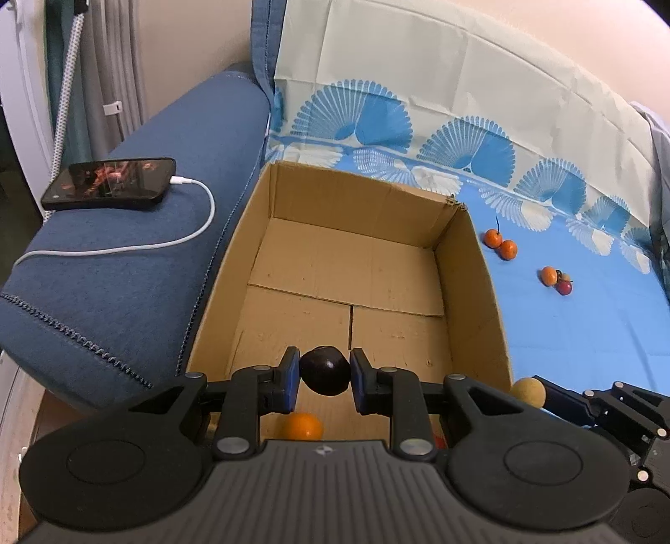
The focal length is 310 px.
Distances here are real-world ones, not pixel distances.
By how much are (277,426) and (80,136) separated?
79.2 centimetres

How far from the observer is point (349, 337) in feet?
1.21

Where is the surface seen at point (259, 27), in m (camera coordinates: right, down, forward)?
(-0.144, -0.535, 0.490)

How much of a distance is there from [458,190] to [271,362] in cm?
57.1

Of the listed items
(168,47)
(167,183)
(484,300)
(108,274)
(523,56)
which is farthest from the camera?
(168,47)

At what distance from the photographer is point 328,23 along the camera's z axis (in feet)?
1.60

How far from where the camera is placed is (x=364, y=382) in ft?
0.35

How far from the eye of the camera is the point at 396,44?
1.678ft

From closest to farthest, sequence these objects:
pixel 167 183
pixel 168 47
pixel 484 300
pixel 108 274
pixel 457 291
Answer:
1. pixel 108 274
2. pixel 167 183
3. pixel 484 300
4. pixel 457 291
5. pixel 168 47

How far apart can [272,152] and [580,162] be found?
2.762ft

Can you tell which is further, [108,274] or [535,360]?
[535,360]

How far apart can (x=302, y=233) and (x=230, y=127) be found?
0.691 ft

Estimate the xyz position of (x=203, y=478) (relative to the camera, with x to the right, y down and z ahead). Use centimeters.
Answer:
(-2.4, 3.9, 4.8)

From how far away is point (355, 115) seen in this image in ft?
2.03

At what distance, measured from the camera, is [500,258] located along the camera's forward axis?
545 millimetres

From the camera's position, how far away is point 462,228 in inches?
15.87

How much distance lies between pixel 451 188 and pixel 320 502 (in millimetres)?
716

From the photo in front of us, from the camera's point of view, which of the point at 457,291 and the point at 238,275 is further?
the point at 457,291

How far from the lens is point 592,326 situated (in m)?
0.47

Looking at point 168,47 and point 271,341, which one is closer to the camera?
point 271,341

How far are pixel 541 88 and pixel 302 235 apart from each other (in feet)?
2.29

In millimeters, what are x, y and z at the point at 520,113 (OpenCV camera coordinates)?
(473, -407, 574)

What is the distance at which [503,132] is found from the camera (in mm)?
613
